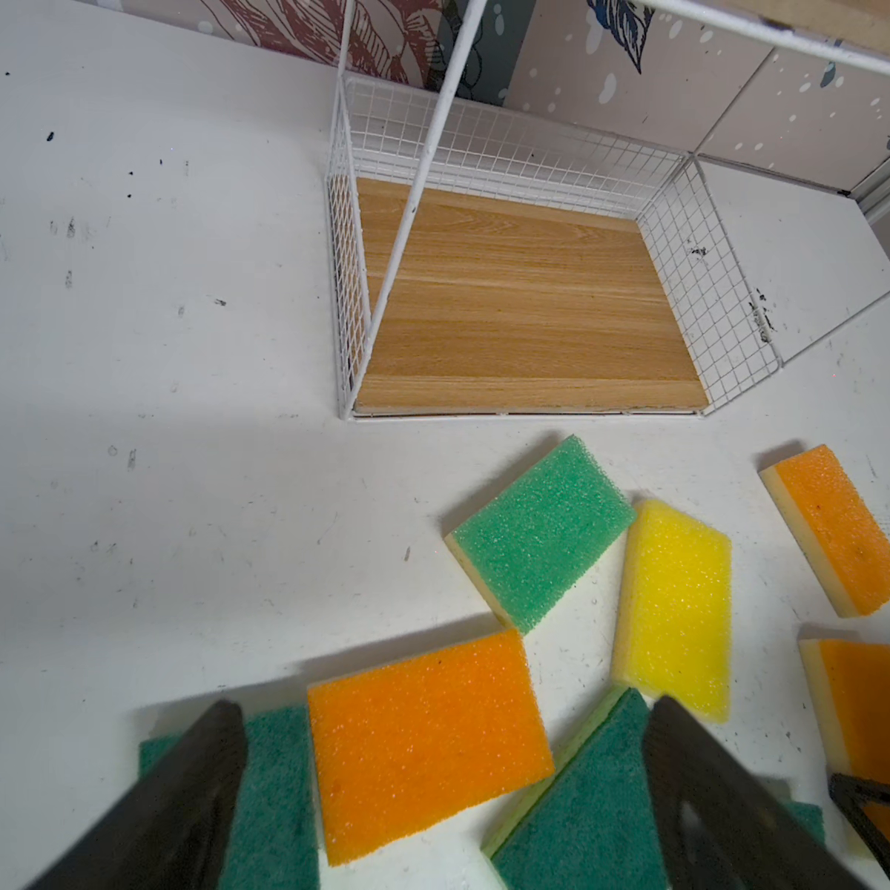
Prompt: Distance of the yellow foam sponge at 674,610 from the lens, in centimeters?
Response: 31.6

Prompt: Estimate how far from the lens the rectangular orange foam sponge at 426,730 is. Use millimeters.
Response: 246

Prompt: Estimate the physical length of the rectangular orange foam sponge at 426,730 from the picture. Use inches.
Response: 4.5

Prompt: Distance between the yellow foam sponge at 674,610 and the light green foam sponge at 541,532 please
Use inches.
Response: 3.9

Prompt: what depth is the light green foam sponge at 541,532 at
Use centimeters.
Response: 30.9

